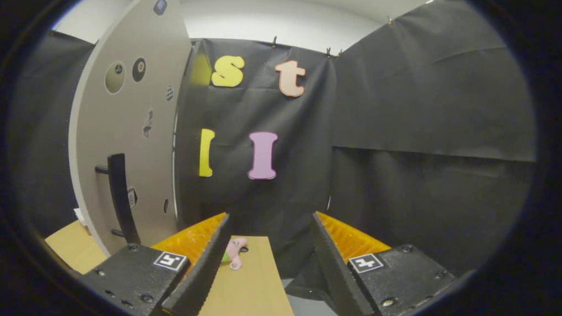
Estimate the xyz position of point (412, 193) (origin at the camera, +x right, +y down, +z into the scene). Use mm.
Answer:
(548, 176, 594)

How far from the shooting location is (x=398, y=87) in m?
0.60

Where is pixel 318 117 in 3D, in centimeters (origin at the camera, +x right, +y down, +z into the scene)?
(24.1, -29.5, 112.3)

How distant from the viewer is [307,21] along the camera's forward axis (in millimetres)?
1068

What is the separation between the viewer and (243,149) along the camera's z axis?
1.06 metres

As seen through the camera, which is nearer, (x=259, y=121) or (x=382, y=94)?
(x=382, y=94)

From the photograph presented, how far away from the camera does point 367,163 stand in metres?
0.85

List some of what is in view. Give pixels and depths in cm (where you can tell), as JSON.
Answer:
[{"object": "tan cardboard sheet", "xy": [248, 288]}, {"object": "shoe cabinet door", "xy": [132, 110]}, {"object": "dark vertical handle", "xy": [118, 196]}, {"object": "small pink shoe", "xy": [235, 252], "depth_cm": 69.2}]

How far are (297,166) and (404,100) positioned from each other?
760 millimetres

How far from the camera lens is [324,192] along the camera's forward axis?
46.39 inches

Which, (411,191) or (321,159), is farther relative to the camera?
(321,159)

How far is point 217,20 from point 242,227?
1801mm

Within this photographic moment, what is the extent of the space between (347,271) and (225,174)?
1043 millimetres

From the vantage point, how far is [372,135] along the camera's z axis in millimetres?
795

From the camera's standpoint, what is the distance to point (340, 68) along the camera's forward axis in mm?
1031

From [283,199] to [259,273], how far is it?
59.6 cm

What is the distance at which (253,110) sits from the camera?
1035 mm

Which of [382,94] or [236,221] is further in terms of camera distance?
[236,221]
